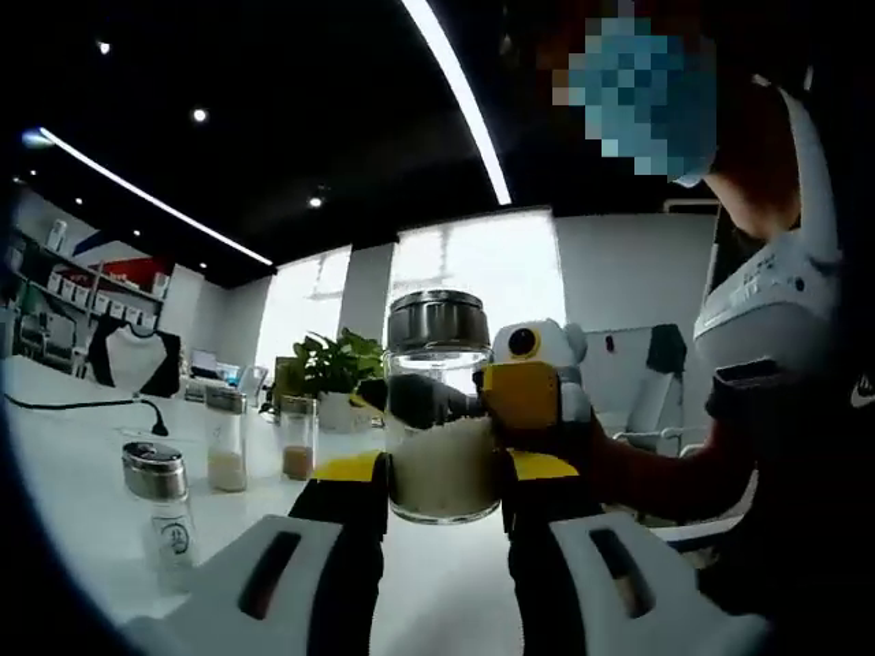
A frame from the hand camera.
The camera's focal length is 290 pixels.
the small jar near (439, 431) how wide
Reply in plain English.
=> The small jar near (439, 431) has a width of 0.034 m.
Okay, the small jar near (439, 431) versus the potted plant: which one's closer to the camera? Reply in plain English.
=> In the comparison between the small jar near (439, 431) and the potted plant, the closer to the camera is the small jar.
